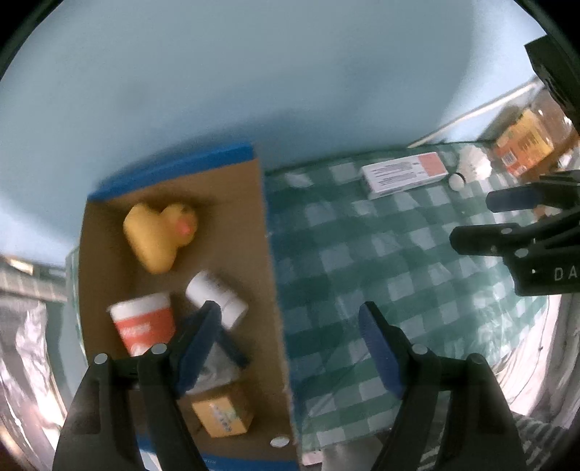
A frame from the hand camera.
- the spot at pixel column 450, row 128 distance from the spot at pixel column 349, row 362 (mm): 383
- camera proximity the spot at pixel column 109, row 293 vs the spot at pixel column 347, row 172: spot at pixel column 109, row 293
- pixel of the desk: column 381, row 261
